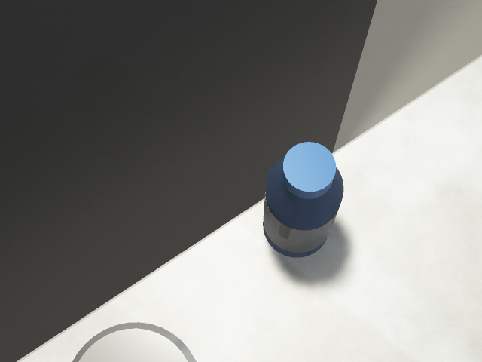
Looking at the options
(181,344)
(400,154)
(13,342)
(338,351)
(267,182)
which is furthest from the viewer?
(13,342)

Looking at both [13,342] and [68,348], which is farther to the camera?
[13,342]

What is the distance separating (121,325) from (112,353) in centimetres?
1.6

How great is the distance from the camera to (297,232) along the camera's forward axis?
489 mm

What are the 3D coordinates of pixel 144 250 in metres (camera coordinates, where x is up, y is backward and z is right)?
(-0.093, -1.062, -0.130)

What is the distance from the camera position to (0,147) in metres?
0.605

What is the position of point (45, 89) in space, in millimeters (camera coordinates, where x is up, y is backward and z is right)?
(67, -575, -143)

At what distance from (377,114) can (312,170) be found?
95.5cm

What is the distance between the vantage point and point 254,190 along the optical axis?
1.147m

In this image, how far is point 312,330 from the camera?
535mm

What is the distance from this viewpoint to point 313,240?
513 mm

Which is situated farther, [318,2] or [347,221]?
[318,2]

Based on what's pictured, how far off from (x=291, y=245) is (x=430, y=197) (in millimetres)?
116

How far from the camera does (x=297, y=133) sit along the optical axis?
1.043 meters

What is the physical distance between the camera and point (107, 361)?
0.421m

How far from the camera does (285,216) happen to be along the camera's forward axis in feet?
1.547

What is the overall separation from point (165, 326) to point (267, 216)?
0.108 meters
